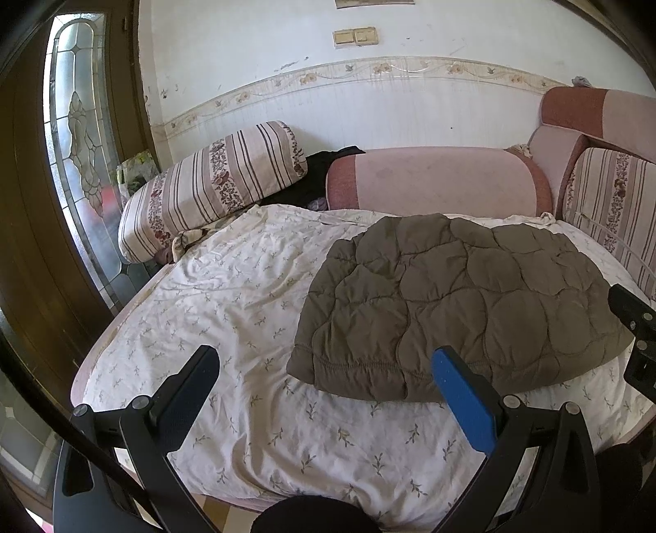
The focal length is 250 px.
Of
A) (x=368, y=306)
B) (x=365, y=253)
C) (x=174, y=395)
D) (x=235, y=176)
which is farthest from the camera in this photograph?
(x=235, y=176)

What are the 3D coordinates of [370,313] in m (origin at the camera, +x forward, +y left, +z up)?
(0.297, -0.053, -0.047)

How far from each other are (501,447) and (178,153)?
56.98 inches

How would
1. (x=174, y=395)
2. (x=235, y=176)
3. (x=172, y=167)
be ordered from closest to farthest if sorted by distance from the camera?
(x=174, y=395), (x=235, y=176), (x=172, y=167)

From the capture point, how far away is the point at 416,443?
0.710ft

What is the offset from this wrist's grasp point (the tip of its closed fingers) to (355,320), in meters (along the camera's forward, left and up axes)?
(0.164, -0.034, -0.019)

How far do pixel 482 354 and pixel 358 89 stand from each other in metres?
0.994

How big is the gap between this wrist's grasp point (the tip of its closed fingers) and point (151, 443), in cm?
9.9

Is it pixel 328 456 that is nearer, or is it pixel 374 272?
pixel 328 456

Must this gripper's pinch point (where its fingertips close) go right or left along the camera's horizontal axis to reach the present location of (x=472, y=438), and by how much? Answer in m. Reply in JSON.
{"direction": "right", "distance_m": 0.051}

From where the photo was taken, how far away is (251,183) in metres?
0.746

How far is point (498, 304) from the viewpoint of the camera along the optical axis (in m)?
0.247

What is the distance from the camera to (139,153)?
84.8 cm

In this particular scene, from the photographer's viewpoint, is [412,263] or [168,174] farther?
[168,174]

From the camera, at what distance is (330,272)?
398 millimetres

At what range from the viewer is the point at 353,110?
2.772ft

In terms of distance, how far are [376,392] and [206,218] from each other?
75.8 cm

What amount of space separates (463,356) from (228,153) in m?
0.878

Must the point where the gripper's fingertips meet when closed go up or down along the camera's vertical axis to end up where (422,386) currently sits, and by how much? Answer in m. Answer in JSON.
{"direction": "down", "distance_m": 0.079}

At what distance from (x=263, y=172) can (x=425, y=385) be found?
2.405ft

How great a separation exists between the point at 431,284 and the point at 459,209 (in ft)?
1.691

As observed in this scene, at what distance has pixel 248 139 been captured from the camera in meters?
0.772

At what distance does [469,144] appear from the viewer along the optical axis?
822mm

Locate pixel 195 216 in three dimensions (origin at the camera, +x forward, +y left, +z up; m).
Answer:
(0.747, 0.435, 0.192)

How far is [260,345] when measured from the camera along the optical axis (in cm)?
37.6

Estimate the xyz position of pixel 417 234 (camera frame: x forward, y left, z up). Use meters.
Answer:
(0.372, -0.141, 0.061)

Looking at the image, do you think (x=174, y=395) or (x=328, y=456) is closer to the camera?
(x=174, y=395)
